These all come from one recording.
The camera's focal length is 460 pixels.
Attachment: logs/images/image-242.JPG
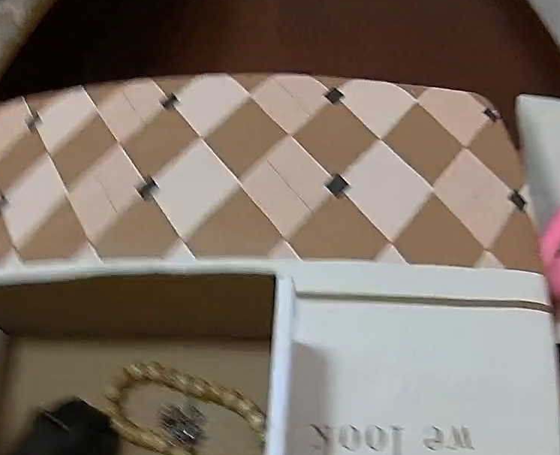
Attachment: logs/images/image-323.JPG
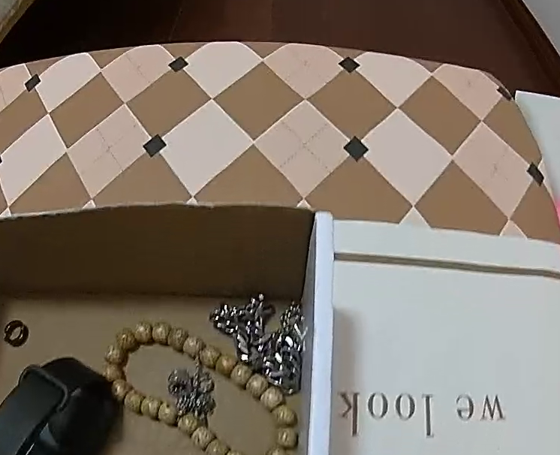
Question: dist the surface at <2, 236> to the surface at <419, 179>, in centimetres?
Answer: 21.9cm

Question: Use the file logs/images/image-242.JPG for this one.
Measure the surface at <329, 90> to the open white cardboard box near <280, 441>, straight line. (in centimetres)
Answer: 26.4cm

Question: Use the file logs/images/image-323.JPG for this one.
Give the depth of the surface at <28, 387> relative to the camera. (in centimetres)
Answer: 14.8cm

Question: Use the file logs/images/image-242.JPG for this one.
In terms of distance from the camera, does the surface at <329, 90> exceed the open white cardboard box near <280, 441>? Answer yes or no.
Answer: yes

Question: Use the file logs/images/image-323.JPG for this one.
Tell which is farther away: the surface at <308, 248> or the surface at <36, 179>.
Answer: the surface at <36, 179>

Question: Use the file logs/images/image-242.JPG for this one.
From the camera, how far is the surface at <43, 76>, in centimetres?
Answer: 114.2cm

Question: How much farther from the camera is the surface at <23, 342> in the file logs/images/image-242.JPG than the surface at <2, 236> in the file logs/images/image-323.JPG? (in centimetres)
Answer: 6.4cm

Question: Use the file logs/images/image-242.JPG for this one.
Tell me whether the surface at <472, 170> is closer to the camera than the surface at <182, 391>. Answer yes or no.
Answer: no

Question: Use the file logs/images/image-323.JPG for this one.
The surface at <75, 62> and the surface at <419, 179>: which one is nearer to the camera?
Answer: the surface at <419, 179>

